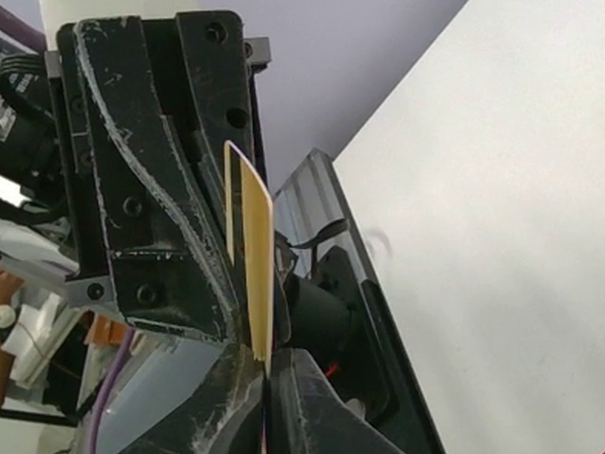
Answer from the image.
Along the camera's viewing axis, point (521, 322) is 39.1 cm out.
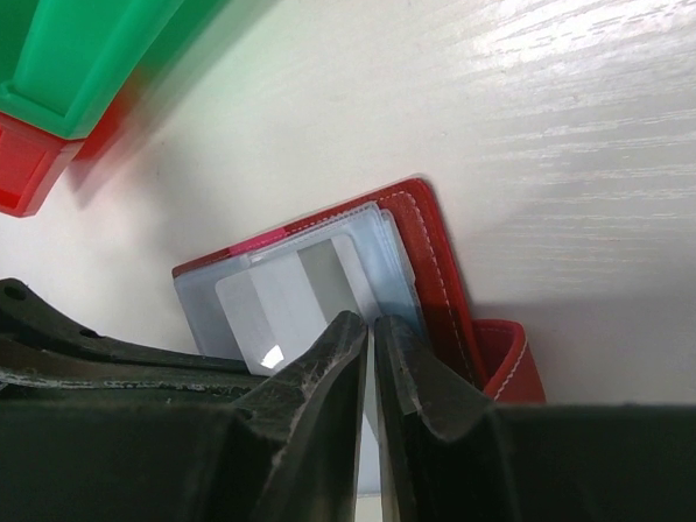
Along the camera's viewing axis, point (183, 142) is 21.1 cm out.
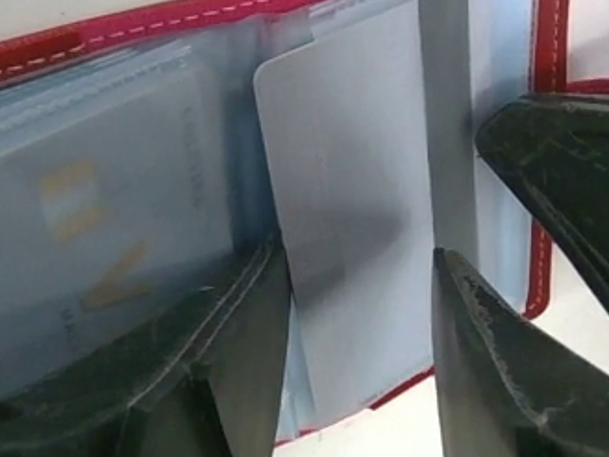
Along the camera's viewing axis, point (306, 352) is 16.5 cm out.
